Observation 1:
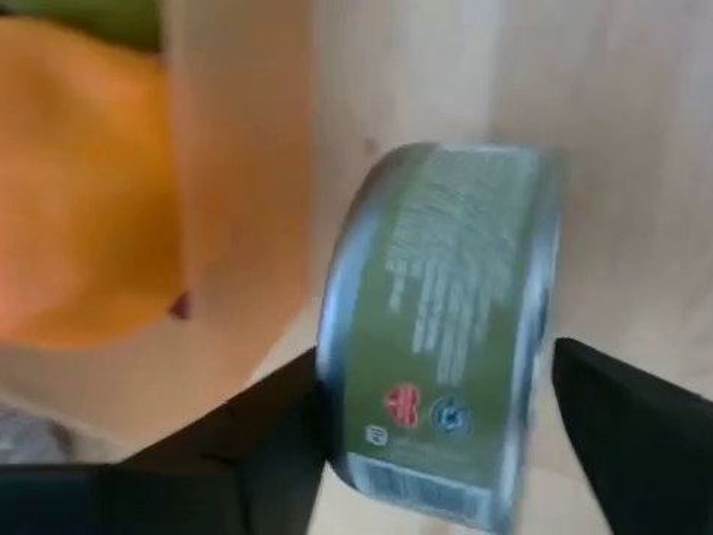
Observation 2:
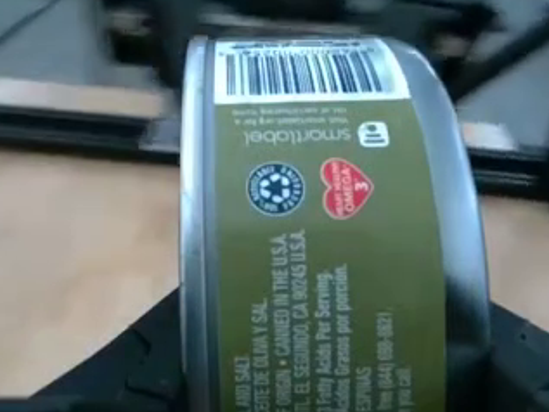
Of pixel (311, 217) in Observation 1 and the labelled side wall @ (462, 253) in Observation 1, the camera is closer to the labelled side wall @ (462, 253) in Observation 1.
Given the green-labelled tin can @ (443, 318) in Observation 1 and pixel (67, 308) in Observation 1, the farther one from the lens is pixel (67, 308) in Observation 1.
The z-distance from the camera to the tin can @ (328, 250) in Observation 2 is 7.0 centimetres.
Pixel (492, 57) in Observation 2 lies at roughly 56.0 centimetres from the camera.
